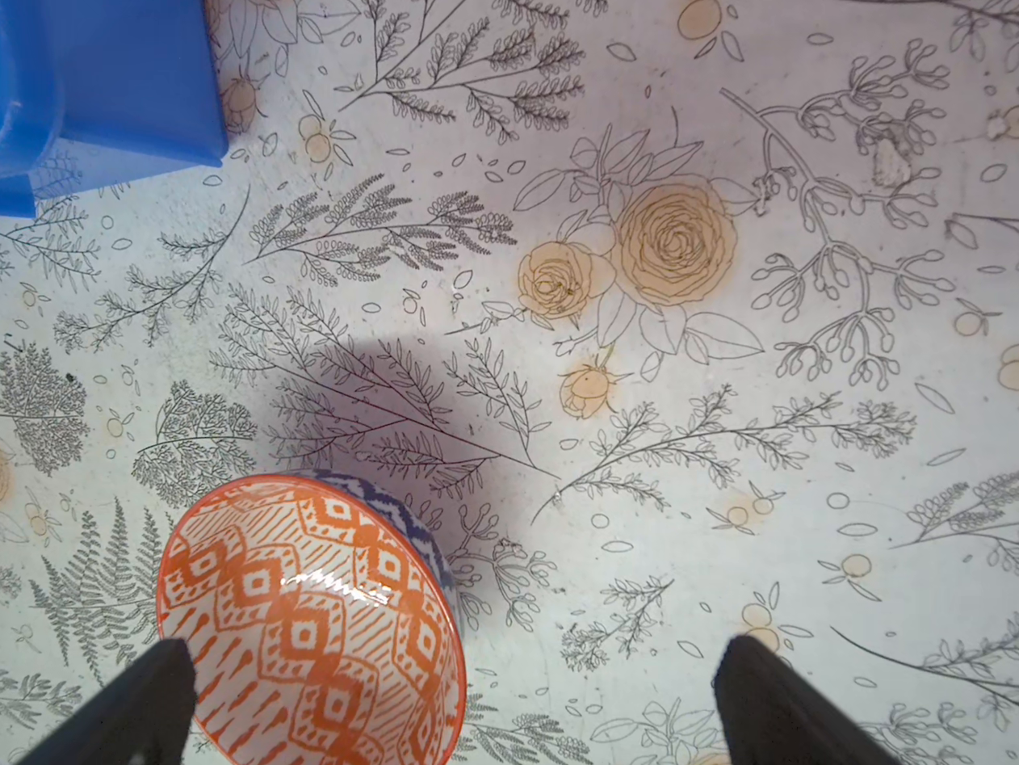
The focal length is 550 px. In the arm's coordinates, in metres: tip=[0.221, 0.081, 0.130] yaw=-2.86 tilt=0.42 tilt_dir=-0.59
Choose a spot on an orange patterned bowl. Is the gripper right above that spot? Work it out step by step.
Orange patterned bowl: at (299, 588)
Where the gripper would land: (537, 454)
Gap right in the picture: about -0.099 m
Gap up in the picture: about -0.060 m
Picture right, in the arm's axes = (cos(yaw), sin(yaw)) = (cos(-2.86), sin(-2.86)) = (-0.961, -0.278)
Picture up, in the arm's axes = (-sin(yaw), cos(yaw)) = (0.278, -0.961)
Move = gap right * picture right + gap up * picture up = -0.099 * (-0.961, -0.278) + (-0.060) * (0.278, -0.961) = (0.078, 0.085) m
Target = tip + move = (0.221, 0.081) + (0.078, 0.085) = (0.299, 0.166) m
Distance to move = sqrt(0.078^2 + 0.085^2) = 0.115 m
Lined up (within 0.02 m)? 0.115 >= 0.02, so no
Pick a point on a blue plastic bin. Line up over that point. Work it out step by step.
Blue plastic bin: at (41, 16)
Where the gripper would land: (537, 454)
Gap right in the picture: about -0.112 m
Gap up in the picture: about 0.123 m
Picture right, in the arm's axes = (cos(yaw), sin(yaw)) = (cos(-2.86), sin(-2.86)) = (-0.961, -0.278)
Picture up, in the arm's axes = (-sin(yaw), cos(yaw)) = (0.278, -0.961)
Move = gap right * picture right + gap up * picture up = -0.112 * (-0.961, -0.278) + 0.123 * (0.278, -0.961) = (0.142, -0.087) m
Target = tip + move = (0.221, 0.081) + (0.142, -0.087) = (0.363, -0.006) m
Distance to move = sqrt(0.142^2 + (-0.087)^2) = 0.167 m
Lined up before moving (within 0.02 m)? 0.167 >= 0.02, so no
